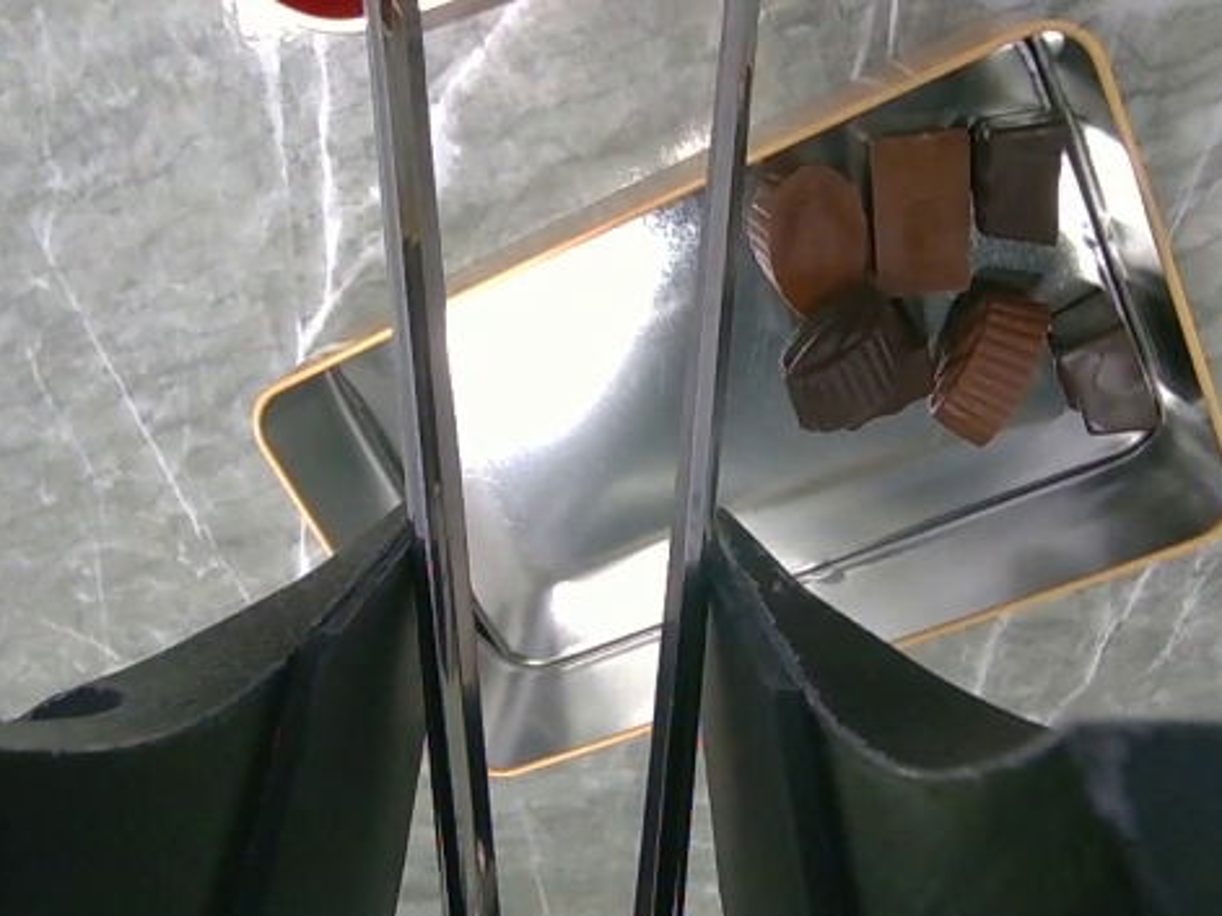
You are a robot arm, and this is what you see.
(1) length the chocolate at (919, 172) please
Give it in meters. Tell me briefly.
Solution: Around 0.036 m long.
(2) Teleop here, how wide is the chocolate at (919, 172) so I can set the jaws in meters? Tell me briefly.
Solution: Maybe 0.021 m.
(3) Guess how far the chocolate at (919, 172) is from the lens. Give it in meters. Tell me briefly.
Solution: Maybe 0.221 m.
